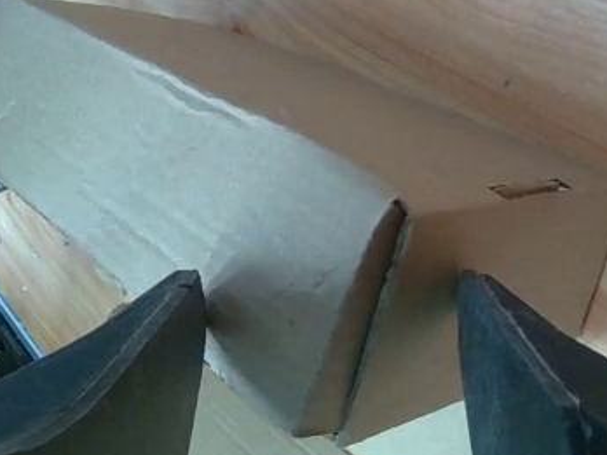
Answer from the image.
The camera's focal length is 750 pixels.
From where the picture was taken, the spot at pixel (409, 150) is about 6.1 inches away.
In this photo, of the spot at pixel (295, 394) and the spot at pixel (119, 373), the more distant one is the spot at pixel (295, 394).
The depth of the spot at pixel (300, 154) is 5.6 inches.
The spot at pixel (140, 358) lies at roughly 4.0 inches from the camera.
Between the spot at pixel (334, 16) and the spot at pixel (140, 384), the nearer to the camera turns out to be the spot at pixel (140, 384).
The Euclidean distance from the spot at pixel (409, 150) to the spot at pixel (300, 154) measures 1.1 inches.
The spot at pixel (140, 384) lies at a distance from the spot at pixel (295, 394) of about 1.6 inches.
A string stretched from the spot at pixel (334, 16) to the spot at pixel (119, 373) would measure 7.2 inches.
